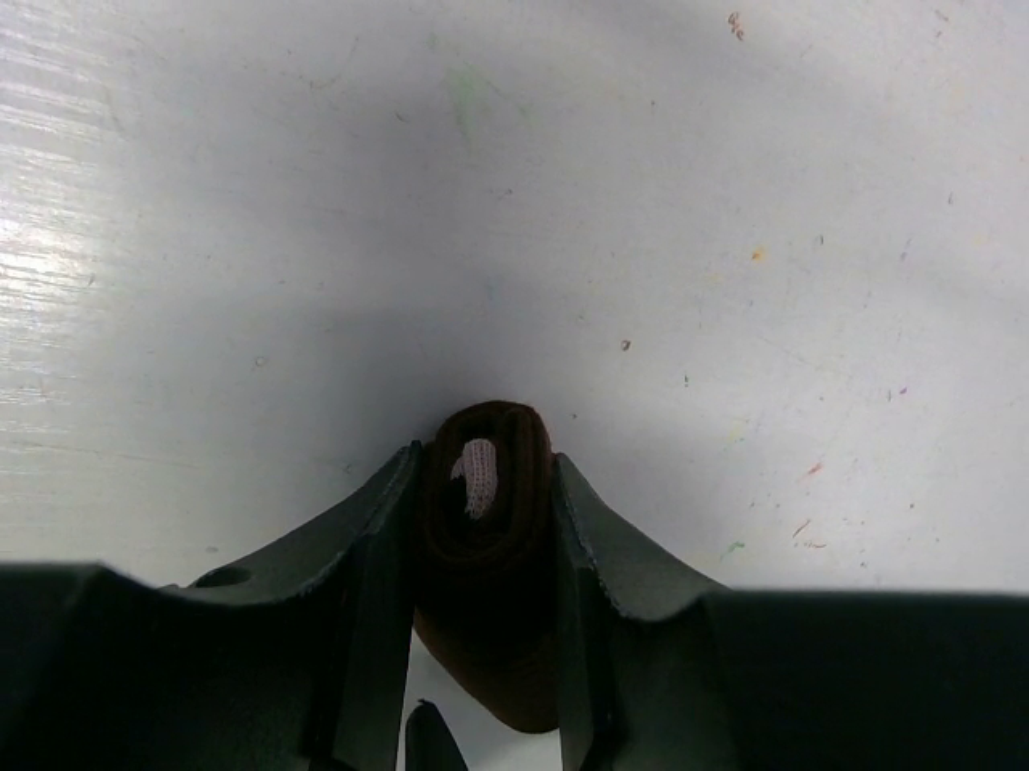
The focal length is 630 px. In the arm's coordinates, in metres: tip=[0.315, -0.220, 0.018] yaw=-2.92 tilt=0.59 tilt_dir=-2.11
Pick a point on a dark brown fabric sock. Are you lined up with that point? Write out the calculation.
Dark brown fabric sock: at (484, 571)
Where the gripper would land: (487, 464)
Gap right in the picture: about -0.012 m
Gap up in the picture: about -0.008 m
Picture right, in the arm's axes = (cos(yaw), sin(yaw)) = (cos(-2.92), sin(-2.92)) = (-0.976, -0.220)
Picture up, in the arm's axes = (-sin(yaw), cos(yaw)) = (0.220, -0.976)
Move = gap right * picture right + gap up * picture up = -0.012 * (-0.976, -0.220) + (-0.008) * (0.220, -0.976) = (0.010, 0.010) m
New position = tip + move = (0.315, -0.220) + (0.010, 0.010) = (0.325, -0.210) m
Distance to move = sqrt(0.010^2 + 0.010^2) = 0.014 m
Lined up (within 0.02 m)? 0.014 < 0.02, so yes
